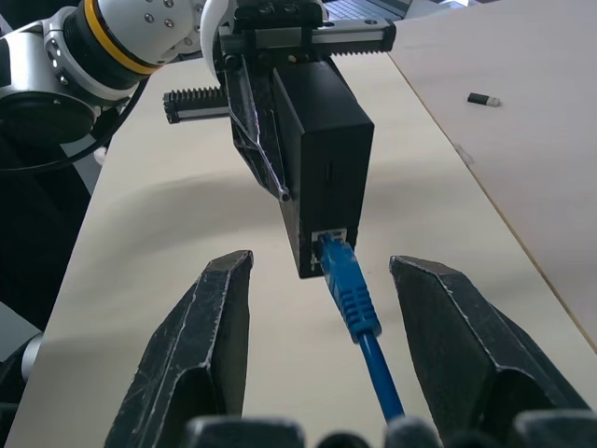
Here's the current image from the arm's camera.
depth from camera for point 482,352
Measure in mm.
The camera is separated from point 482,352 by 61 millimetres.

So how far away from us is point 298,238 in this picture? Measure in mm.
Seen from the camera, point 298,238 lies at a depth of 121 millimetres.

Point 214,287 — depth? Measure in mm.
The distance from the camera to point 214,287 is 73 millimetres.

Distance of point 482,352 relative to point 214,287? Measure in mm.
Taking depth into account, point 214,287 and point 482,352 are 50 millimetres apart.

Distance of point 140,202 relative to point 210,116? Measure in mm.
The 3D distance between point 210,116 and point 140,202 comes to 221 millimetres.

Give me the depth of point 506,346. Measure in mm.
Along the camera's viewing axis, point 506,346 is 61 millimetres out.

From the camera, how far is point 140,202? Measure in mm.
Point 140,202 is at a depth of 367 millimetres.

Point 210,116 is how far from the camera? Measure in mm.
The camera is separated from point 210,116 by 180 millimetres.

